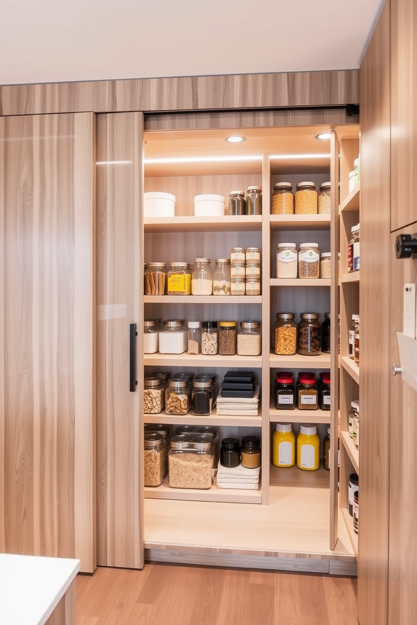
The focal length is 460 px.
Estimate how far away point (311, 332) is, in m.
2.562
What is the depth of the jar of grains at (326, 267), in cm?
251.2
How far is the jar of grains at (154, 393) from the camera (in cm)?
258.0
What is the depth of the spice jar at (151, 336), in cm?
262.5
